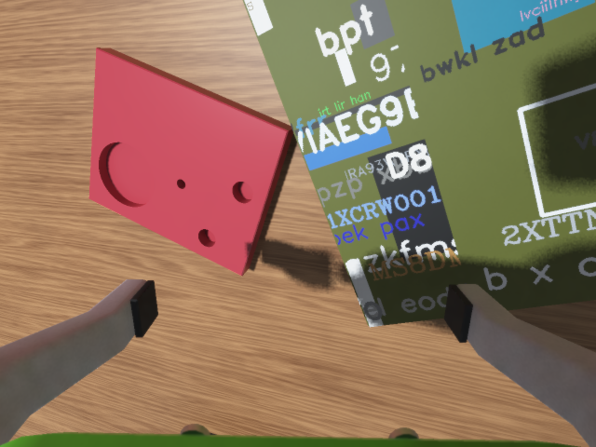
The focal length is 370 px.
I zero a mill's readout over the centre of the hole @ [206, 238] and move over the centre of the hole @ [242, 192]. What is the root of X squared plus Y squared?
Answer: ~0.034 m
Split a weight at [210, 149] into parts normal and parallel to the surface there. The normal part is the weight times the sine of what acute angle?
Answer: ~90°
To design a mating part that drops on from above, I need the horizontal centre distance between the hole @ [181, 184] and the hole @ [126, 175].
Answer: ~0.032 m
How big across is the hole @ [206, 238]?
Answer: ~0.010 m
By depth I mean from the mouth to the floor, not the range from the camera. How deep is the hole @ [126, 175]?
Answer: ~0.005 m
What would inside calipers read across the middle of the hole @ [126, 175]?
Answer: ~0.034 m
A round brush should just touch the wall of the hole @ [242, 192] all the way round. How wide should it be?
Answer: ~0.010 m
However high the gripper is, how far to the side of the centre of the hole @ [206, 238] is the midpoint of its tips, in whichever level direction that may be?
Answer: ~0.062 m
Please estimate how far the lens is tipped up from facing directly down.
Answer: ~30°
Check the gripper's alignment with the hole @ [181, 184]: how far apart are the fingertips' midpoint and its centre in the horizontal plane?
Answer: ~0.077 m
